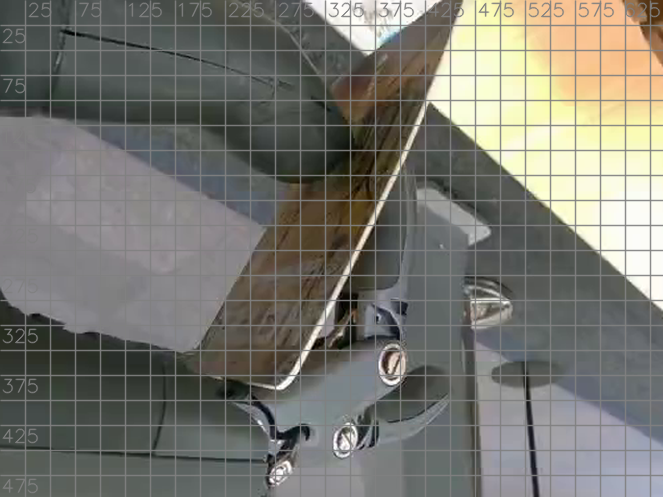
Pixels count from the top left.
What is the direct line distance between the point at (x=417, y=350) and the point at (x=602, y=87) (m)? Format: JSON {"estimate_m": 1.050}
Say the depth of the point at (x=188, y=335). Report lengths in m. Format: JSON {"estimate_m": 2.397}
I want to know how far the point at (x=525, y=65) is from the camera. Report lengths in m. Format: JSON {"estimate_m": 0.278}
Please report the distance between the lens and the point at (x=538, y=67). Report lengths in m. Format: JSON {"estimate_m": 0.277}
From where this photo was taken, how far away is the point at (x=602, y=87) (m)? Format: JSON {"estimate_m": 0.284}
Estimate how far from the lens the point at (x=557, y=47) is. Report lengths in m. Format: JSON {"estimate_m": 0.268}
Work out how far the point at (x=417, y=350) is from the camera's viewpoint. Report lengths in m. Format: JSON {"estimate_m": 1.286}
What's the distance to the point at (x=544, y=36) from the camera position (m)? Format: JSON {"estimate_m": 0.264}
